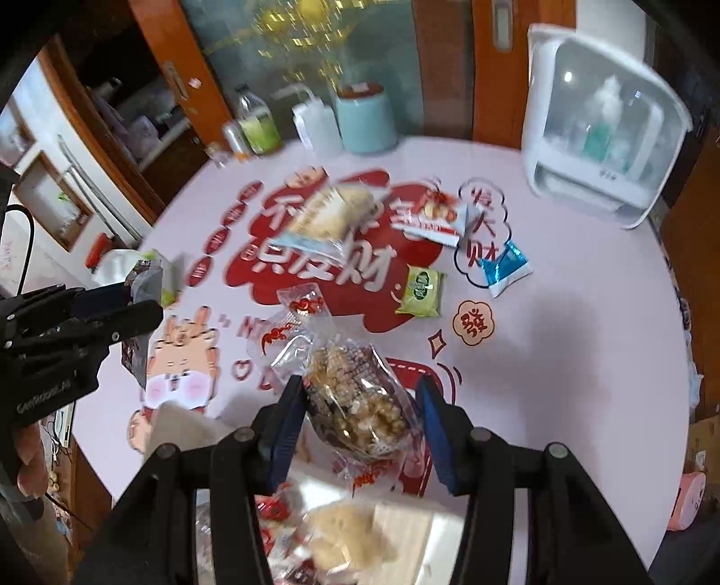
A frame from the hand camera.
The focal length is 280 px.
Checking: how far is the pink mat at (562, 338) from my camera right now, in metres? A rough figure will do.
Somewhere near 0.26 metres.
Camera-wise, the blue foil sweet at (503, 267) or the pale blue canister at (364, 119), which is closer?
Pretty sure it's the blue foil sweet.
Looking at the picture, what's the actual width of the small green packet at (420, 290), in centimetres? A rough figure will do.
Approximately 4 centimetres.
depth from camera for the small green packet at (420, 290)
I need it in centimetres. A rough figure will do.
31 centimetres, roughly.
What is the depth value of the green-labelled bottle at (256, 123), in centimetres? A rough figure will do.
The green-labelled bottle at (256, 123) sits about 47 centimetres away.
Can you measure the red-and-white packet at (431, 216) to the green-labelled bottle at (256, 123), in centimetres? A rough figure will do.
They're about 46 centimetres apart.
